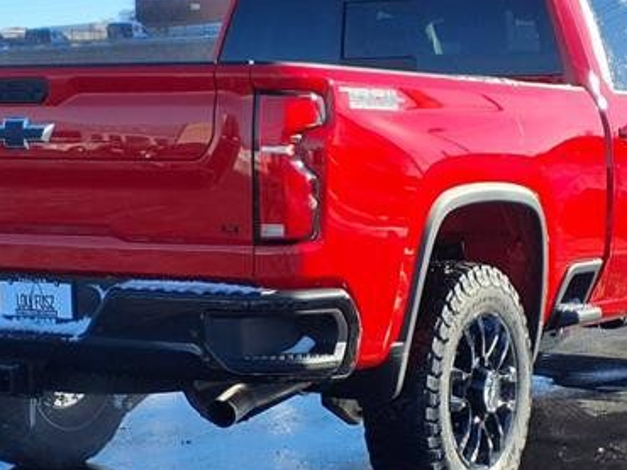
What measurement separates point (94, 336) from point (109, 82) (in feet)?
2.59

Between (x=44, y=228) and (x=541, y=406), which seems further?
(x=541, y=406)

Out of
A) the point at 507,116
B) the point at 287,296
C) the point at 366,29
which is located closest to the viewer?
the point at 287,296

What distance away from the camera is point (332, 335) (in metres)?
4.27

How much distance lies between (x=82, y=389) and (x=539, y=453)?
2373 millimetres

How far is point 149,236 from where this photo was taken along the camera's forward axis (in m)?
4.35

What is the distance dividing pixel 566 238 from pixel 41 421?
7.63ft

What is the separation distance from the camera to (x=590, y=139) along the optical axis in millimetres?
5621

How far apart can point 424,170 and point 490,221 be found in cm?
83

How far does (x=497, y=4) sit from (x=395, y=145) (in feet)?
6.14

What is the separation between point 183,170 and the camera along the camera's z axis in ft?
14.0

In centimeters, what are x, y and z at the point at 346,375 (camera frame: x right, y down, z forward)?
(10, 43, 434)

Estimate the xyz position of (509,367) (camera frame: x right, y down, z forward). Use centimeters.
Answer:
(74, 50, 535)

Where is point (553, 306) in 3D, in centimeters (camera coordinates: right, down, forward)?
(96, 28, 565)

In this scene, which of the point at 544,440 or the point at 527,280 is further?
the point at 544,440

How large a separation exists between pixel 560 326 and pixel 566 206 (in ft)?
1.92

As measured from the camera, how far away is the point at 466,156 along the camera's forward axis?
4835mm

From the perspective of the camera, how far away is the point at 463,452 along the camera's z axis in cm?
512

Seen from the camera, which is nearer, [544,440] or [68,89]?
[68,89]

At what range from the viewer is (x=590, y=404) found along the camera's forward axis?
289 inches

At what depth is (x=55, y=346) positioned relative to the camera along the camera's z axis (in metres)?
4.49

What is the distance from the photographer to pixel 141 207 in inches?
172

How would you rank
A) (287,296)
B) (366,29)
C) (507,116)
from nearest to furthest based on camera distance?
(287,296), (507,116), (366,29)
